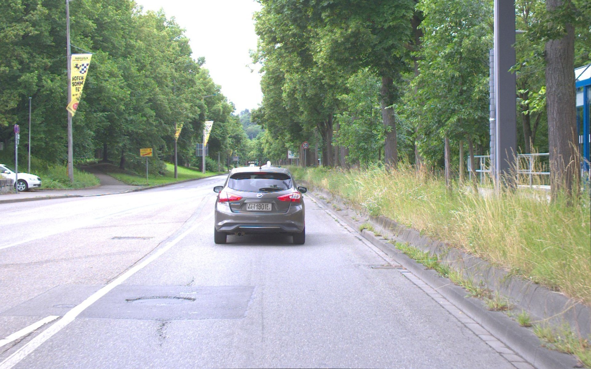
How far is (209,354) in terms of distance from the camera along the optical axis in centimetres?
859

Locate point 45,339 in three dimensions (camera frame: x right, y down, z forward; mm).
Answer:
(-2162, 1373, 9200)

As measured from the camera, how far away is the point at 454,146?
84.2 feet

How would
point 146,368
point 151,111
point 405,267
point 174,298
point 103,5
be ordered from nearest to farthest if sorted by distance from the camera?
1. point 146,368
2. point 174,298
3. point 405,267
4. point 103,5
5. point 151,111

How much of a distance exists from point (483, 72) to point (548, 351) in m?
18.3

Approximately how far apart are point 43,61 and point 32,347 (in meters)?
55.4

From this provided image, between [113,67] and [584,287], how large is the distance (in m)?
57.5

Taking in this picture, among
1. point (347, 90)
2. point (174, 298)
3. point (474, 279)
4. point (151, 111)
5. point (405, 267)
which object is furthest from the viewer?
point (151, 111)

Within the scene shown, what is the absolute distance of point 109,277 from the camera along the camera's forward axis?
1426 centimetres

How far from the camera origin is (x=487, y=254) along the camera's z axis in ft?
43.4

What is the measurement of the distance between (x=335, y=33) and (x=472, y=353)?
29564mm

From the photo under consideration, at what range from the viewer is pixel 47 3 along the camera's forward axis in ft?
202

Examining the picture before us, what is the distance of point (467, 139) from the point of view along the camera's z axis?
24963 millimetres

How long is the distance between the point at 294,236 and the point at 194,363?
475 inches

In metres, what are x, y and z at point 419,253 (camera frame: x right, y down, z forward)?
(1.93, 1.11, 16.21)

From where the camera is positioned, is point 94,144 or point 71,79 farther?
point 94,144

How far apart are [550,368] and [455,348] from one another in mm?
1297

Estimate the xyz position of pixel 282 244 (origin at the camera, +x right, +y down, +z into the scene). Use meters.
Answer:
(-0.22, 1.25, 20.68)

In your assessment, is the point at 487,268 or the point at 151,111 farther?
the point at 151,111

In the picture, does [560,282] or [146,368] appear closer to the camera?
[146,368]

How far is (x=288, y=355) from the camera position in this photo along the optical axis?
852 cm

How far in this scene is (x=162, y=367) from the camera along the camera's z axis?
7.94 metres

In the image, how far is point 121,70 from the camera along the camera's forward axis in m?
67.9
